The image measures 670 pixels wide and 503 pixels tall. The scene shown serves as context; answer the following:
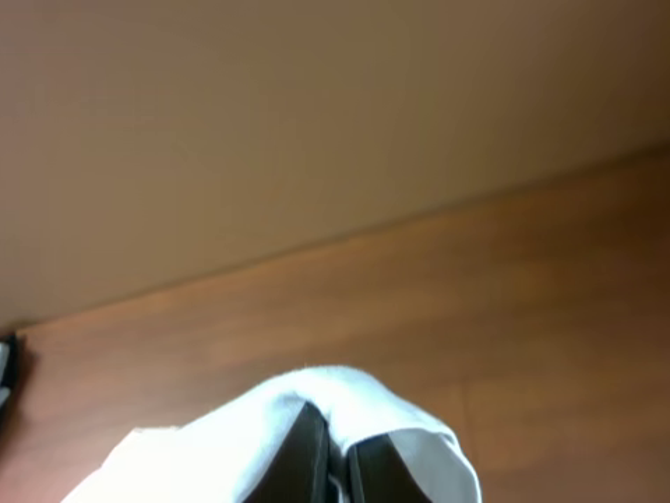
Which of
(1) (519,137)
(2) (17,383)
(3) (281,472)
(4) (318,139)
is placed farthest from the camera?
(2) (17,383)

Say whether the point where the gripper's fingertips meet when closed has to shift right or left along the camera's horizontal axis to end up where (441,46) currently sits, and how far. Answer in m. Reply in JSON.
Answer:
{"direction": "right", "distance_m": 0.119}

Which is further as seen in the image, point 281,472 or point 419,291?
point 419,291

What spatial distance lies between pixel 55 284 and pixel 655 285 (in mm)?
903

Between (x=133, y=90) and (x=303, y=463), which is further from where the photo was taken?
(x=133, y=90)

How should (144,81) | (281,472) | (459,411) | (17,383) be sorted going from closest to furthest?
1. (281,472)
2. (144,81)
3. (459,411)
4. (17,383)

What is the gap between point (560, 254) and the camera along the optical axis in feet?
2.06

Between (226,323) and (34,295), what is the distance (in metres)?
0.36

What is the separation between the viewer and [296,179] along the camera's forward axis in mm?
643

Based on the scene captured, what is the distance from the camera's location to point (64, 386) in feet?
2.43

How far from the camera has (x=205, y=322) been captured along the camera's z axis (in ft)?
2.41

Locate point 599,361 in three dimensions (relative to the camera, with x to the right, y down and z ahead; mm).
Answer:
(315, 130, 528)

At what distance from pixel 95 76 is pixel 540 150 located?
58.7cm

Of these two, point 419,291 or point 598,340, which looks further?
point 419,291

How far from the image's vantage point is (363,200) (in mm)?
698

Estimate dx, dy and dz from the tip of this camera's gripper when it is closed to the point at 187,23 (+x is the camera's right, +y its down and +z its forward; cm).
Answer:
(-14.8, -26.2, 35.5)

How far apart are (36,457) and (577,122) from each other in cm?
91.9

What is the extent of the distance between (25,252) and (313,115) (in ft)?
1.62

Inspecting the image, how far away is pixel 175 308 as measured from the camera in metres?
0.77

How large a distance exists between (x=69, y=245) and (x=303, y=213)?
14.14 inches

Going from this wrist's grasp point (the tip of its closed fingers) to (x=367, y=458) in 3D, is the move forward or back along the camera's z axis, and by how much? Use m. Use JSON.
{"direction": "back", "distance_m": 0.030}

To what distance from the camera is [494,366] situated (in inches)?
21.99

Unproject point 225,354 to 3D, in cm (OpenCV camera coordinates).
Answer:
(-16.4, 15.4, 68.5)

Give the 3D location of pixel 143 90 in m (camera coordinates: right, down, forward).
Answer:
(-0.212, -0.179, 0.503)

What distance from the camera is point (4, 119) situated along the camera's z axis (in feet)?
1.67

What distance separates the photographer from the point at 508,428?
0.51 meters

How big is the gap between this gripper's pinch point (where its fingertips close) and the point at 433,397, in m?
0.50
